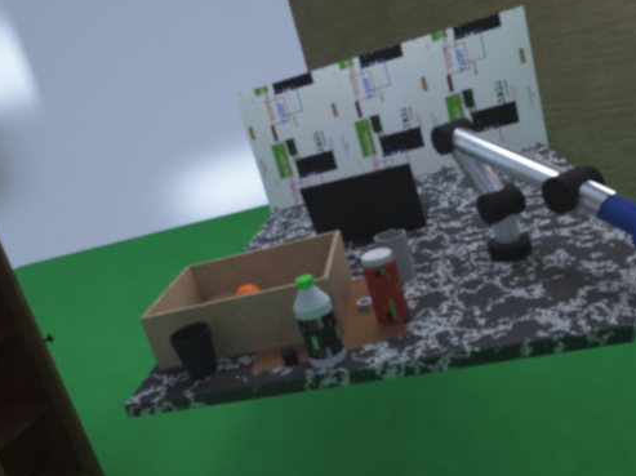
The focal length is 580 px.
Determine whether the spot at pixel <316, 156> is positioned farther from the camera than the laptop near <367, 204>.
Yes
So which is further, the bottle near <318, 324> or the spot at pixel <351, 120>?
The spot at pixel <351, 120>
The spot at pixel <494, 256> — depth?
Around 1.24 metres
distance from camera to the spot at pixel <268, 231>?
Around 2.04 metres
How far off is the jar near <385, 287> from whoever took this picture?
Around 1.07 metres
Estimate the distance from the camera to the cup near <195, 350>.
Around 1.07 metres
